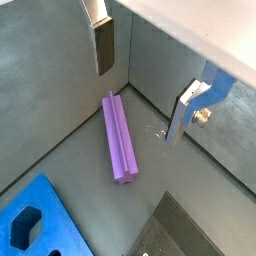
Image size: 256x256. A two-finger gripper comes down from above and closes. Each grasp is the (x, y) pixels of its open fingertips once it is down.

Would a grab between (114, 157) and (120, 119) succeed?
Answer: No

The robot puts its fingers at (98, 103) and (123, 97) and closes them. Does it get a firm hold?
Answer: No

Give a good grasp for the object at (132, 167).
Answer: [[102, 141], [132, 133]]

